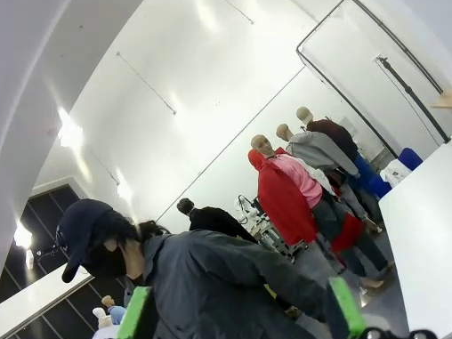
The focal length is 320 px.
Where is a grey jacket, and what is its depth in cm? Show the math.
Position in the image: (314, 148)
Opposite edges: (294, 135), (357, 173)
Size in pixels = √((357 - 294)² + (173 - 135)²) = 74 px
Real size ≈ 82.6 cm
Depth = focal length × real size / size in pixels = 320 × 82.6 / 74 = 357.2 cm
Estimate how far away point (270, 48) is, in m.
4.422
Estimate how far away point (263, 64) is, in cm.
455.7
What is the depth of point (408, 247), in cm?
99.0
